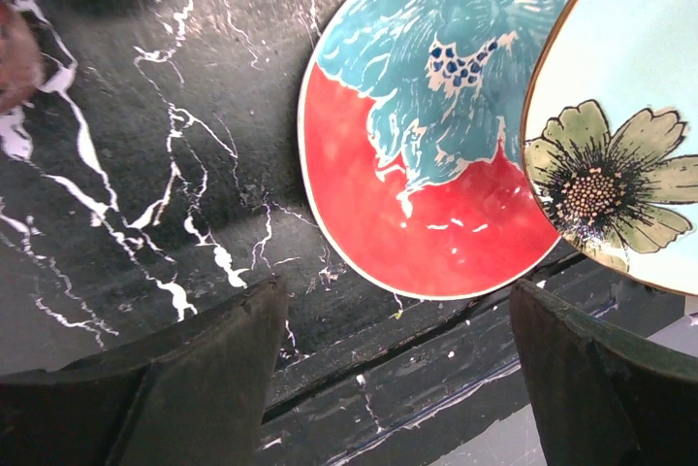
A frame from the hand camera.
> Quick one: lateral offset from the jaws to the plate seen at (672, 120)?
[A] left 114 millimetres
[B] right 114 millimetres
B
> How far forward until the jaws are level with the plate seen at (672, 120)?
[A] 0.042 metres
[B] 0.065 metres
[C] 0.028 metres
B
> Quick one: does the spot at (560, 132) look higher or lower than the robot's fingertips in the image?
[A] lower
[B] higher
B
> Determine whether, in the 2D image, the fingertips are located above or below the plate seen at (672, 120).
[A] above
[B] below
B
